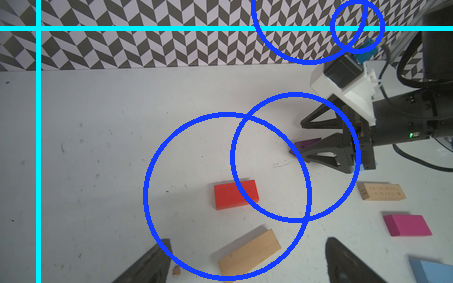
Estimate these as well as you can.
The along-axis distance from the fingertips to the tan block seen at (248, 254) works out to 0.051 m.
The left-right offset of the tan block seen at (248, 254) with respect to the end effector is 0.015 m right.
